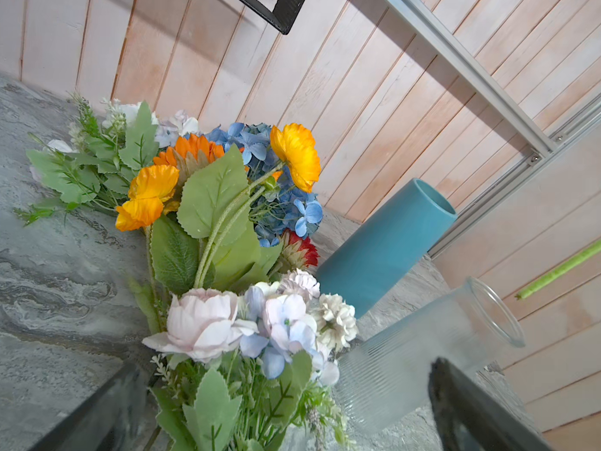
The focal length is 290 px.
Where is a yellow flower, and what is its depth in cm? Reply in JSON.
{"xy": [291, 142], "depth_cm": 28.7}
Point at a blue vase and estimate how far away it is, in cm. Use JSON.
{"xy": [406, 227], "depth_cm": 36.9}
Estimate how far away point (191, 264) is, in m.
0.264
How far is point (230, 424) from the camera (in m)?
0.189
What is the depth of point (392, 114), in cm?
61.7
